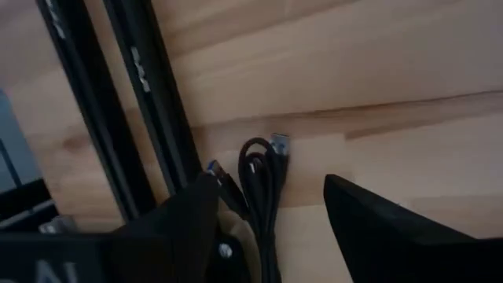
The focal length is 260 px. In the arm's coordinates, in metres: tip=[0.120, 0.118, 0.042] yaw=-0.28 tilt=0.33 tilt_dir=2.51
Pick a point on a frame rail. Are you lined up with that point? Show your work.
Frame rail: at (149, 110)
Where the gripper would land: (295, 157)
Gap right in the picture ≈ -0.091 m
Gap up in the picture ≈ 0.028 m
Picture right, in the arm's axes = (cos(yaw), sin(yaw)) = (cos(-0.28), sin(-0.28)) = (0.961, -0.276)
Picture up, in the arm's axes = (-sin(yaw), cos(yaw)) = (0.276, 0.961)
Move = gap right × picture right + gap up × picture up = -0.091 × (0.961, -0.276) + 0.028 × (0.276, 0.961) = (-0.080, 0.052) m
New position = tip + move = (0.120, 0.118) + (-0.080, 0.052) = (0.040, 0.170) m
Distance to move = √((-0.080)² + 0.052²) = 0.095 m
Lined up (within 0.02 m)? 0.095 ≥ 0.02, so no
